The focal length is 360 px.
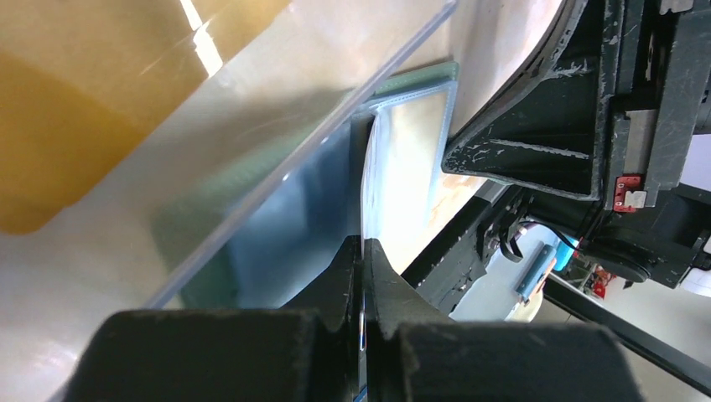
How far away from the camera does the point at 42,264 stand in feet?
0.291

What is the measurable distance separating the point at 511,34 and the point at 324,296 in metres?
0.201

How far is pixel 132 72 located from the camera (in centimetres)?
8.4

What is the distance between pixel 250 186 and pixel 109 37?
0.058 m

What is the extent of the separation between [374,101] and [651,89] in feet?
0.327

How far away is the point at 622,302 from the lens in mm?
3746

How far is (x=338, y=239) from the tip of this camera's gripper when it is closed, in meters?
0.028

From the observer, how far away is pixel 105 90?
82mm

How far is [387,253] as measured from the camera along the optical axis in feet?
0.730

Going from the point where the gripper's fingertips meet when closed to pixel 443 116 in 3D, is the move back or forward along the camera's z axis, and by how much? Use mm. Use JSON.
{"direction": "forward", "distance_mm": 42}

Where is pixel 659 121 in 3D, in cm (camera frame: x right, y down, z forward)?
(10.2, -2.8, 12.3)

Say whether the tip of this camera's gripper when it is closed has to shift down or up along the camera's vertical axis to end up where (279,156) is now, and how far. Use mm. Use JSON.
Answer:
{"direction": "up", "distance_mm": 35}

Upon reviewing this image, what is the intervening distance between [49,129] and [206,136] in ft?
0.116

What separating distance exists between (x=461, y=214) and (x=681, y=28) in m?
0.220

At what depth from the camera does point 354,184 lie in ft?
0.541

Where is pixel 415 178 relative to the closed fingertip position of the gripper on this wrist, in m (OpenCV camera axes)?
(0.030, -0.032, 0.052)

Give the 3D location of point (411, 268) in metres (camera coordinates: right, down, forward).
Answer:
(0.039, 0.053, 0.288)

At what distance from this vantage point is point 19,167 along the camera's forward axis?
7.7 centimetres

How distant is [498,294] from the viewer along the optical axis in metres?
0.555

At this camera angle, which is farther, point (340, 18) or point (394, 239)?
point (394, 239)

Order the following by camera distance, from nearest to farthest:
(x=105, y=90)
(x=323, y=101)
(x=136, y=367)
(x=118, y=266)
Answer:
(x=136, y=367), (x=105, y=90), (x=118, y=266), (x=323, y=101)

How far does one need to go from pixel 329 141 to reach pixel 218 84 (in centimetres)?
5.0

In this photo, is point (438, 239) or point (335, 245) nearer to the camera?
point (335, 245)

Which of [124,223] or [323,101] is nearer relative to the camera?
[124,223]

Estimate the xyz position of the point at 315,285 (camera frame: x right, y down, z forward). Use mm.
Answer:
(-12, 22, 93)

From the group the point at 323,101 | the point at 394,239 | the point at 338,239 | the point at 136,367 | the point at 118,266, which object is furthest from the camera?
the point at 394,239

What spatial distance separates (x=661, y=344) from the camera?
11.311 ft
